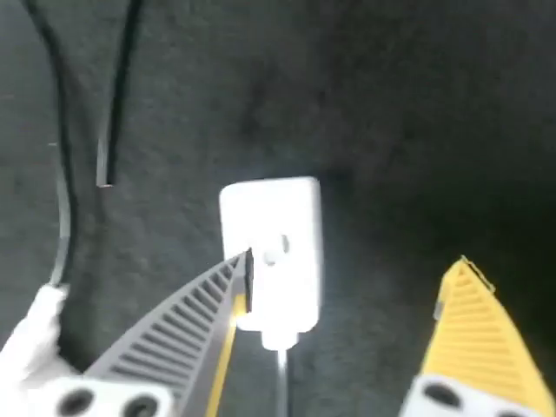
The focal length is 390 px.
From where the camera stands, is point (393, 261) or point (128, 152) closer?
point (393, 261)

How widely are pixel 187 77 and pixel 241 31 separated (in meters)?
0.026

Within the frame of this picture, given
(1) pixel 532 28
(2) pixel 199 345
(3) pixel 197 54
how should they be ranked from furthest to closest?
(3) pixel 197 54
(1) pixel 532 28
(2) pixel 199 345

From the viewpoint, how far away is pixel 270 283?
132 millimetres

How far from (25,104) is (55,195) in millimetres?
40

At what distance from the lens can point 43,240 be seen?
6.92 inches

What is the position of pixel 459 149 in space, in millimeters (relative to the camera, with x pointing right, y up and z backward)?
(61, 17, -127)

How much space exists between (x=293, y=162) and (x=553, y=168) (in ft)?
0.266

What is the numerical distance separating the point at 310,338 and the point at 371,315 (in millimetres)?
25

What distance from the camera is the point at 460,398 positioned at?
0.230 ft

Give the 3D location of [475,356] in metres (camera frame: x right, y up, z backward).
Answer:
(0.043, -0.032, -0.083)

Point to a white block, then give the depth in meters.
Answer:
(274,244), 0.131 meters

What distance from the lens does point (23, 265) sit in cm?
18.1

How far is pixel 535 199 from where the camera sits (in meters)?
0.123

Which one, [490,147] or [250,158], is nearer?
[490,147]

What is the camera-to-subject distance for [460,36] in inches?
4.80

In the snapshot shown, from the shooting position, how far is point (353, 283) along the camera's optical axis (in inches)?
5.60

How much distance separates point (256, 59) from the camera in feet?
0.459
